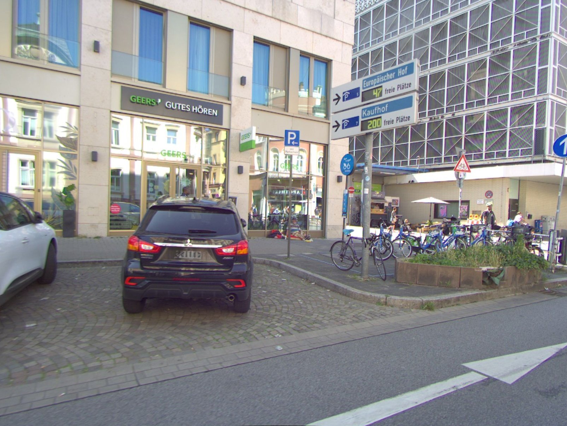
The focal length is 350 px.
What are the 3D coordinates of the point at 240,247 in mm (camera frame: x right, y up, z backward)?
(-591, -450, -4786)

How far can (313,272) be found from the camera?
7.44 metres

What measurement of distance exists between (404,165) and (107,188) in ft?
84.9

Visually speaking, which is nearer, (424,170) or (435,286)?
(435,286)

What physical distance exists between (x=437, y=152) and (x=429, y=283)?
27518 mm

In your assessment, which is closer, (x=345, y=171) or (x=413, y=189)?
(x=345, y=171)

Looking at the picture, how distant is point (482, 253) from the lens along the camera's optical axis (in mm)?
7799

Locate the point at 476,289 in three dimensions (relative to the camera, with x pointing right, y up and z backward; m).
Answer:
(3.69, -1.41, -6.70)

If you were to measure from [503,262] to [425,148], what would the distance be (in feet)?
89.1

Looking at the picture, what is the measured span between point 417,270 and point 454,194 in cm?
2315

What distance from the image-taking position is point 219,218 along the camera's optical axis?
5.29 m

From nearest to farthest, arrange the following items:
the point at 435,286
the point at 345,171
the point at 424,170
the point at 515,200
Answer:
the point at 435,286, the point at 345,171, the point at 515,200, the point at 424,170

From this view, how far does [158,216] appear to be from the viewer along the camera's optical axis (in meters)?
4.80

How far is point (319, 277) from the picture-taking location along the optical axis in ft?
23.5

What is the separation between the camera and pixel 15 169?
29.1 meters

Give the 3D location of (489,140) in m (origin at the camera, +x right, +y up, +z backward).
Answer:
(16.57, 5.62, -28.25)

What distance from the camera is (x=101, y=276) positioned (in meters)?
6.72

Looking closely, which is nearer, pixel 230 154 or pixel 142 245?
pixel 142 245

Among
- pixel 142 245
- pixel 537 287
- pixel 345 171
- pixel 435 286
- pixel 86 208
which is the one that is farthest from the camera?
pixel 86 208

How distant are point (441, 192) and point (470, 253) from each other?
22452 millimetres

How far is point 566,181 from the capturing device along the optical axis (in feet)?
95.7

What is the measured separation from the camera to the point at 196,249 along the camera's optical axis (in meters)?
4.54

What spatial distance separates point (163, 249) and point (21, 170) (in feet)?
108
